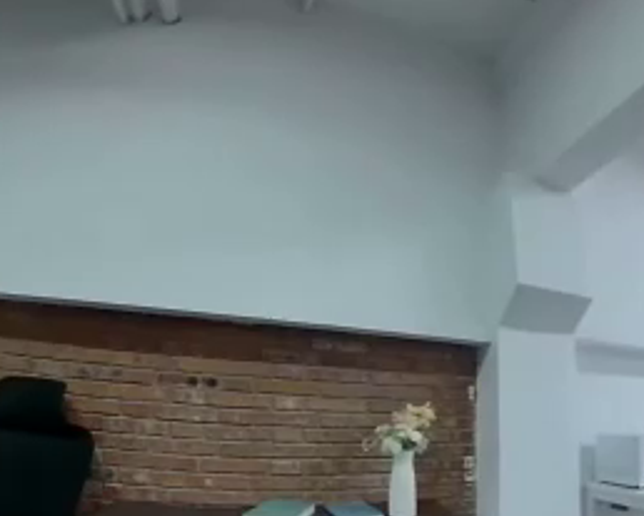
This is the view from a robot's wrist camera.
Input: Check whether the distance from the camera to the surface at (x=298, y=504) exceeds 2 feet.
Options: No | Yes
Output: Yes
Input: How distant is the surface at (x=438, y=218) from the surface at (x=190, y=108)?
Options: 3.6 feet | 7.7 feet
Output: 3.6 feet
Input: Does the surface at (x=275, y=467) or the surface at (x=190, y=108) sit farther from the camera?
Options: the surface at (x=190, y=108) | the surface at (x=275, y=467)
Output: the surface at (x=190, y=108)
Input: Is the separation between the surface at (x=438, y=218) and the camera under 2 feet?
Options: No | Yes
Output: No
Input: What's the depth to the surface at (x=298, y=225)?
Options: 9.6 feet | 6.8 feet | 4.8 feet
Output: 4.8 feet
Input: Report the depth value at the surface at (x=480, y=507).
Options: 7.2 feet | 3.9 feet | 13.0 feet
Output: 3.9 feet
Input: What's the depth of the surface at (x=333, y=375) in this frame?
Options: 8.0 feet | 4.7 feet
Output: 4.7 feet
